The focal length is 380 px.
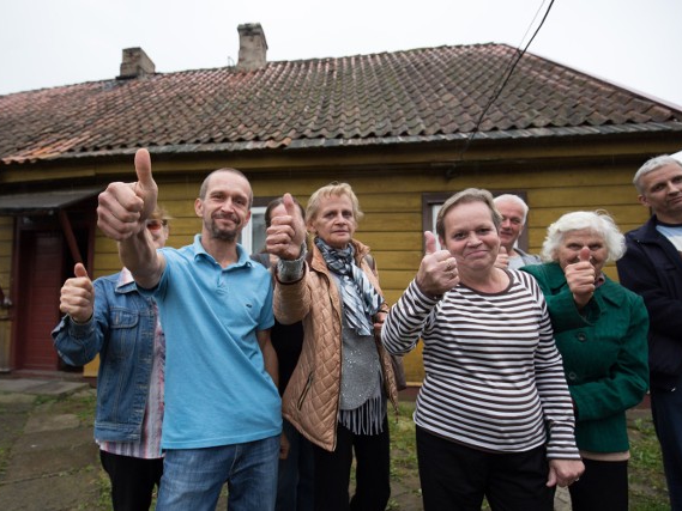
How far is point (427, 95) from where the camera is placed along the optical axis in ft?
20.3

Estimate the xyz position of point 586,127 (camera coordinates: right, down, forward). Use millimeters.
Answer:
(2864, -1496, 4570)

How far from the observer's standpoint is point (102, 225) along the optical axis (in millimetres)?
1095

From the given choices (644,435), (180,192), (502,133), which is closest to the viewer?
(644,435)

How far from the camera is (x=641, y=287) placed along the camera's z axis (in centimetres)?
211

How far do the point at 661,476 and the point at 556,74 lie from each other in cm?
582

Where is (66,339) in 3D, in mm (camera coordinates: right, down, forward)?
(-1037, 317, 1418)

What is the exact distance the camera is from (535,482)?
1.44 m

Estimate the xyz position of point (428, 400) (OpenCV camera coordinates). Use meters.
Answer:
(0.35, 0.58, 1.55)

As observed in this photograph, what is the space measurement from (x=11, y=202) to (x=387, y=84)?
614cm

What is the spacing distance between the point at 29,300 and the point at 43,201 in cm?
201

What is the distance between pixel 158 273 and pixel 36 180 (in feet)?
19.3

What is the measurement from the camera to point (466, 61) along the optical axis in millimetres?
7639

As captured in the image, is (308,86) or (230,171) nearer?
(230,171)

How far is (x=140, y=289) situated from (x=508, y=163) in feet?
15.3

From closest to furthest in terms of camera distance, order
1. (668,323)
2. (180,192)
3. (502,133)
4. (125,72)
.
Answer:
1. (668,323)
2. (502,133)
3. (180,192)
4. (125,72)

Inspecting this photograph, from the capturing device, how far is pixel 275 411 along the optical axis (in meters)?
1.49

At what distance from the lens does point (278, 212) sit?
206cm

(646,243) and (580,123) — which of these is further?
(580,123)

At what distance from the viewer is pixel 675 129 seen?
4.35m

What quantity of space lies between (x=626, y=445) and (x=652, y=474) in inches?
87.3

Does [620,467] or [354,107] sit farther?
[354,107]

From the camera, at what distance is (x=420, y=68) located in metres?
7.60
